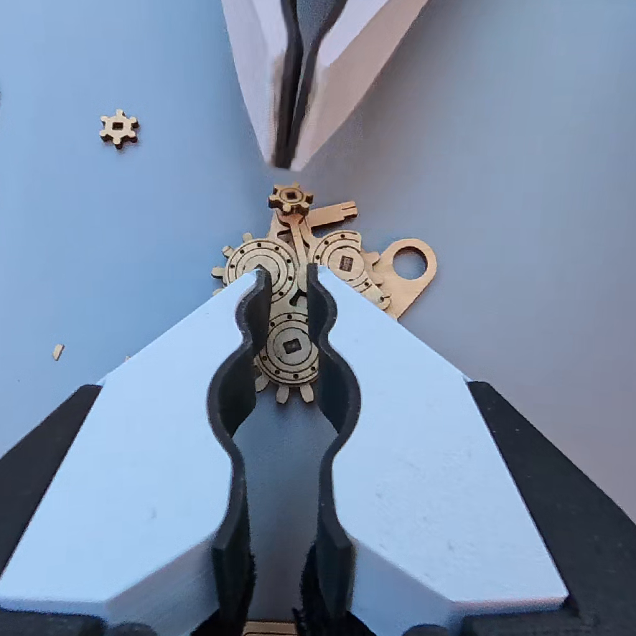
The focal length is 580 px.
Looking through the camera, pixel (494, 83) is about eight inches away.
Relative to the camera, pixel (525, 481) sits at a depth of three inches.
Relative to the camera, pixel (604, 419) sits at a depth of seven inches.
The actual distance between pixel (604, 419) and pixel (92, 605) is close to six inches.
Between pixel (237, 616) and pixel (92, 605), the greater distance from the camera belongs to pixel (237, 616).
